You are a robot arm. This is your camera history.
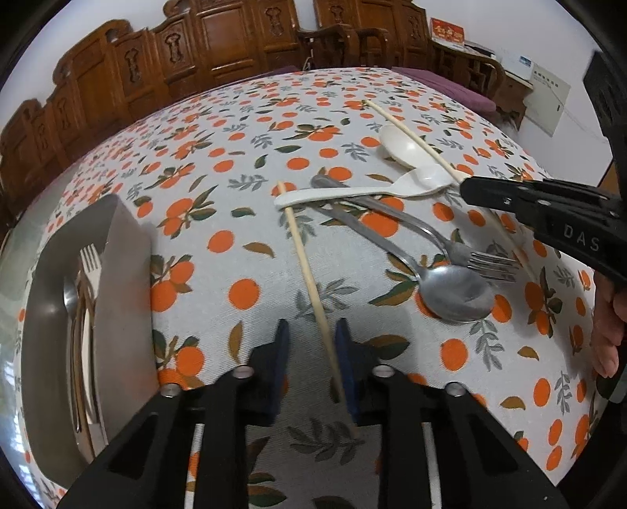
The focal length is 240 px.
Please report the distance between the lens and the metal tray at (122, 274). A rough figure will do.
5 inches
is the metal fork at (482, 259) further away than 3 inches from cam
yep
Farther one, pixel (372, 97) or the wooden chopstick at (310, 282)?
pixel (372, 97)
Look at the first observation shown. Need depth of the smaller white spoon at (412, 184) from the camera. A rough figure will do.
7 inches
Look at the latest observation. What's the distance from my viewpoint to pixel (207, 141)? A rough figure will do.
10 inches
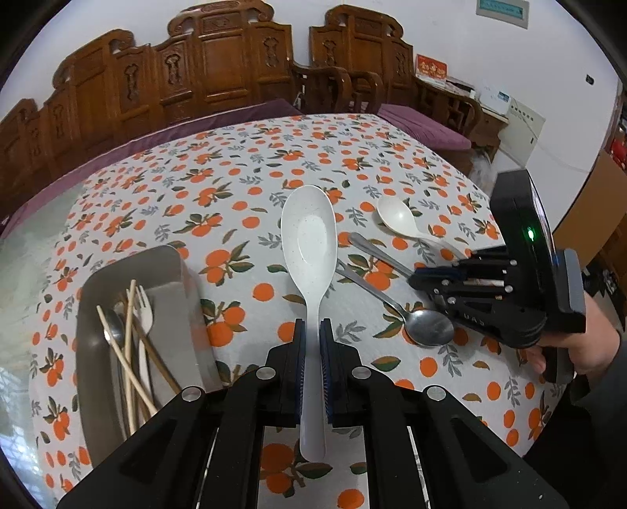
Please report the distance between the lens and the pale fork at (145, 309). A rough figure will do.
8 inches
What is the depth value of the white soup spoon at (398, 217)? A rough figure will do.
11 inches
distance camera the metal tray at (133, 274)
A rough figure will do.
7 inches
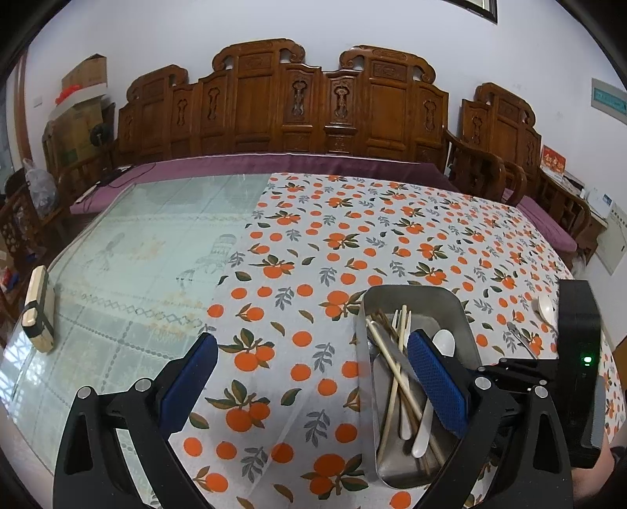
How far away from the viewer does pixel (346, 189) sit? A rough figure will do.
22 inches
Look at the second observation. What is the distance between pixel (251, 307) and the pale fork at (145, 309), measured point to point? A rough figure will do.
4 inches
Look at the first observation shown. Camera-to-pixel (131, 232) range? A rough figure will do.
5 inches
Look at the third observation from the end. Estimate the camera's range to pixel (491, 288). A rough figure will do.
5 inches
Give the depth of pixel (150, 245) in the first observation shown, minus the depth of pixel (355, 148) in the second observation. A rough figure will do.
-11 inches
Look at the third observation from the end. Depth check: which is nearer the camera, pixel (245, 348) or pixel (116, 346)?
pixel (116, 346)
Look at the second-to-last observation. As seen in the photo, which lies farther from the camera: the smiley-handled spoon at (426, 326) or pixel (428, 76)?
pixel (428, 76)
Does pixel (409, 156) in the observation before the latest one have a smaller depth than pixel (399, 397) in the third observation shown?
nope
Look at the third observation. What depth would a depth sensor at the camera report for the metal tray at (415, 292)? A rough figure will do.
11 inches
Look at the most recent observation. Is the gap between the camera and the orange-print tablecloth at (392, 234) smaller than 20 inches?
yep
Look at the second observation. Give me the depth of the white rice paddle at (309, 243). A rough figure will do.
7 inches
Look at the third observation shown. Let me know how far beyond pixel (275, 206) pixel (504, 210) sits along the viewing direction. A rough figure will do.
3 inches
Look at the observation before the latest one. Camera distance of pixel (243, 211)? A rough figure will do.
12 inches
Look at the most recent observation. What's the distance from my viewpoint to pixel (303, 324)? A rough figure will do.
11 inches
